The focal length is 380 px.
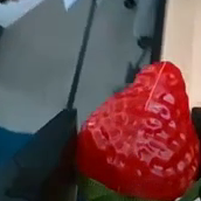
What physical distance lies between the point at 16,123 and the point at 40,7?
125.9 cm

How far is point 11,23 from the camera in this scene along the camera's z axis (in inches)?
163.65

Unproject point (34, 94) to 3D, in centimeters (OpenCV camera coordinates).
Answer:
(-51.0, -5.6, 295.3)

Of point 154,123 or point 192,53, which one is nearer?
point 154,123

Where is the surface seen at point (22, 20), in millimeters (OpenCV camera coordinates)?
(-816, -847, 3922)

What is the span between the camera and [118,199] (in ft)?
0.30

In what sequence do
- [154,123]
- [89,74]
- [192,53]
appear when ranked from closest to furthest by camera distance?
[154,123] < [192,53] < [89,74]

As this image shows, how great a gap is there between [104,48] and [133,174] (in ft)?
7.60

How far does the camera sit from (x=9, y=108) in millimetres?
3226

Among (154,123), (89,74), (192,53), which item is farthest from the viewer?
(89,74)

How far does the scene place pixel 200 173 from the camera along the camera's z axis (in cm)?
9.3

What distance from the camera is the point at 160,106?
0.297 feet

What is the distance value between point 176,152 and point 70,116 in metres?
0.03

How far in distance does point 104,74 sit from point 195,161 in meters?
2.18

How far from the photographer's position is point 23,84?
3.20 metres

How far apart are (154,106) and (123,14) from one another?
2.33 m

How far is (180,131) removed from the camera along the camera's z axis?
0.294 feet

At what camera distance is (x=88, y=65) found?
8.066ft

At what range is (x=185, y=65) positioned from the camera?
47.0 centimetres

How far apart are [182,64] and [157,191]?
0.40m

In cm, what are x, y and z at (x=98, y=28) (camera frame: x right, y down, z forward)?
(-1.0, -49.2, 254.1)
